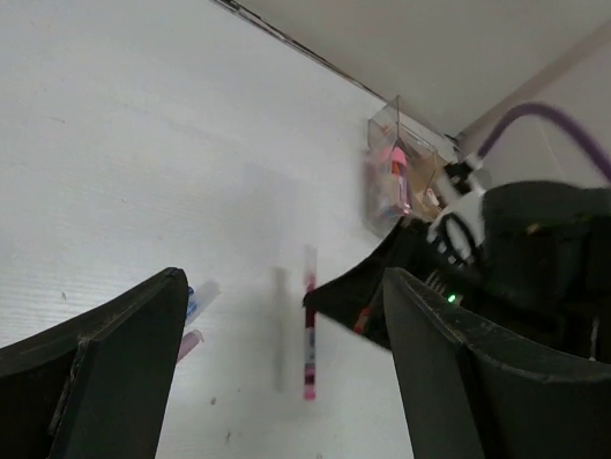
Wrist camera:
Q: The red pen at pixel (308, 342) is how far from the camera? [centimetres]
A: 41.4
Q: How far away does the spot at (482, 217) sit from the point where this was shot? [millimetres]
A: 242
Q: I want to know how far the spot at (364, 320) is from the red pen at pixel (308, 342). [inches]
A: 4.4
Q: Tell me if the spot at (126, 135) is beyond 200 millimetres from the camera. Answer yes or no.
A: Yes
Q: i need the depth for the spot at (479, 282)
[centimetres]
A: 27.4
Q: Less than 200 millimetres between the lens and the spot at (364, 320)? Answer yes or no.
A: No
